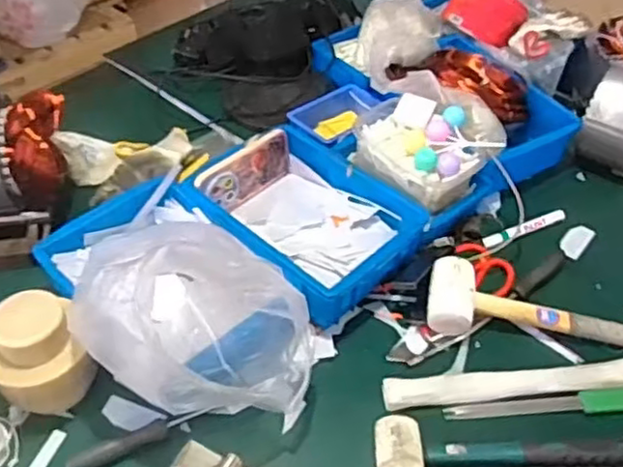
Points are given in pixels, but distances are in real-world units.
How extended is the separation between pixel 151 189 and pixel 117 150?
145 millimetres

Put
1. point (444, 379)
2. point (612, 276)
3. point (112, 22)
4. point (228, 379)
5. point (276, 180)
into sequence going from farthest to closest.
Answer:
point (112, 22) > point (276, 180) > point (612, 276) > point (444, 379) > point (228, 379)

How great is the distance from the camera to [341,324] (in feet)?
2.745

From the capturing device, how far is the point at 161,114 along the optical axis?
3.661 feet

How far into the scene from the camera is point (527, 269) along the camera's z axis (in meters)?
0.915

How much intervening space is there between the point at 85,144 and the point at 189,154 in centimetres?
16.4

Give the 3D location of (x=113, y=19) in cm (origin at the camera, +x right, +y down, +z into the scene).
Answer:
(-71.5, -77.1, 241.9)

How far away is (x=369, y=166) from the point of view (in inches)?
36.16

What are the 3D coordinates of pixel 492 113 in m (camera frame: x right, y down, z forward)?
(0.266, -0.177, 0.988)

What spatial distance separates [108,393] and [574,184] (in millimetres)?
720

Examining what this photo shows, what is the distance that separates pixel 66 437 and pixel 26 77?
183.2cm

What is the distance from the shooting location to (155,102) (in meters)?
1.132

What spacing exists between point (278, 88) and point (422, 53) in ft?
0.800

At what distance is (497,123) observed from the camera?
98.9 centimetres

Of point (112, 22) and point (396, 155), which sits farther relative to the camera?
point (112, 22)

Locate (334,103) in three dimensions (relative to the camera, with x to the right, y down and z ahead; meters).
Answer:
(0.037, -0.207, 1.071)

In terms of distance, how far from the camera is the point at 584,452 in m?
0.681

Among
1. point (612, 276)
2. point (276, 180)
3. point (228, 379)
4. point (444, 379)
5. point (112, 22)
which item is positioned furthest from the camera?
point (112, 22)

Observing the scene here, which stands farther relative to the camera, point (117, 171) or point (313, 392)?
point (117, 171)

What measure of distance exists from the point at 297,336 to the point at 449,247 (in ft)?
0.909

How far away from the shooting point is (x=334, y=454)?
724 mm

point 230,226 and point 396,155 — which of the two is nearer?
point 230,226

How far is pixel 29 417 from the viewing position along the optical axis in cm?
74.5
